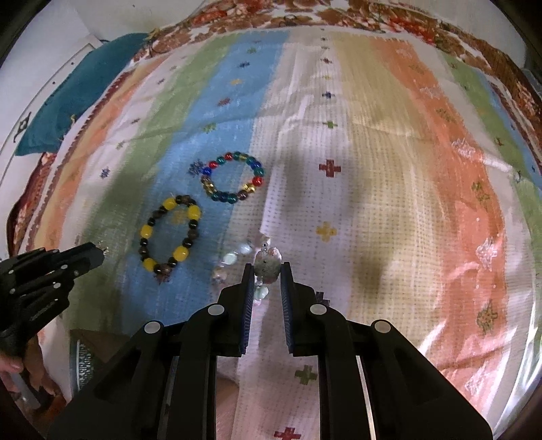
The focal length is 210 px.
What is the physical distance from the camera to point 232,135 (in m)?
0.22

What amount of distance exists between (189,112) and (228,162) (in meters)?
0.14

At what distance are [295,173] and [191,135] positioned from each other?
0.491 feet

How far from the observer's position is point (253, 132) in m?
0.21

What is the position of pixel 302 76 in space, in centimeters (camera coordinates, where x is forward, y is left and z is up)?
(24.5, -4.6, 20.8)

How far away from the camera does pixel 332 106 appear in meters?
0.21

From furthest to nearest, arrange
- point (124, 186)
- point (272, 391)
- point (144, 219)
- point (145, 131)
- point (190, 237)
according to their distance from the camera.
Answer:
point (145, 131)
point (124, 186)
point (144, 219)
point (190, 237)
point (272, 391)

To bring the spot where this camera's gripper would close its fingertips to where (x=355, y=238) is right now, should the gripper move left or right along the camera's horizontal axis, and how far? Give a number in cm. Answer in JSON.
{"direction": "right", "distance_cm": 6.6}

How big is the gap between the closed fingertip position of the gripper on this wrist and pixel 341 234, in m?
0.07

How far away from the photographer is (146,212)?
20.6 cm

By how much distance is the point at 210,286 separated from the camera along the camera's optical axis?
0.531 feet

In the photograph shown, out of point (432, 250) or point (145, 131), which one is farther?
point (145, 131)

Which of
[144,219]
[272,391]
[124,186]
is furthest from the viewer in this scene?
[124,186]

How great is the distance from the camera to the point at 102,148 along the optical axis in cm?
28.1

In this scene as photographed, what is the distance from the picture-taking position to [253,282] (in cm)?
10.7

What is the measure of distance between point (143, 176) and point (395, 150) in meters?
0.29

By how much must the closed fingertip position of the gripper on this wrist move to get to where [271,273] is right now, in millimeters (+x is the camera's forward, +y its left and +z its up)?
(-7, 0, 5)

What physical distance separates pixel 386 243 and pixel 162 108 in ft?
1.22

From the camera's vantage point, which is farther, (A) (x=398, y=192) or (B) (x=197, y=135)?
(B) (x=197, y=135)

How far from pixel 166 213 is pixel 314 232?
0.15 metres

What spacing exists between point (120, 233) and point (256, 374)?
0.21m

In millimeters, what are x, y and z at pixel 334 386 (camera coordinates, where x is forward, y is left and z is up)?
(41, -17, -44)

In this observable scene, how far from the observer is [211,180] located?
201 millimetres

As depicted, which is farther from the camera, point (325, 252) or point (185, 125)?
point (185, 125)

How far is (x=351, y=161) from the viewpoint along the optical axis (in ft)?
0.58

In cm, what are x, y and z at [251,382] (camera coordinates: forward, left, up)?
(12.6, 1.5, -12.5)

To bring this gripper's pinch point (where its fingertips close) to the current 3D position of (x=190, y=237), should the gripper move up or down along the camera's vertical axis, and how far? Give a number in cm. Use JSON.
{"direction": "up", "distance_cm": 2.2}
